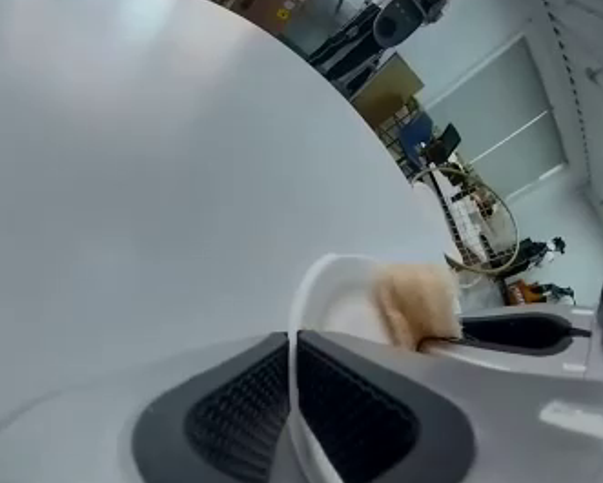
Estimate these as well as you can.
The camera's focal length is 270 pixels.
Query: In three-dimensional space, how far apart are the spot at pixel <37, 310> and the spot at pixel <421, 51>? Round it. Spell it out.
Result: four hundred twenty-four centimetres
Query: Is the spot at pixel <308, 256> nearer to the camera than the spot at pixel <81, 392>, or the other way round?
Result: the spot at pixel <81, 392>
Query: How far does the spot at pixel <37, 310> lie from the point of view of this shot? Round it. Spell it out.
Result: seven centimetres
Query: Estimate the distance from the camera to the spot at pixel <82, 347>. Round it. Spell it out.
Result: eight centimetres
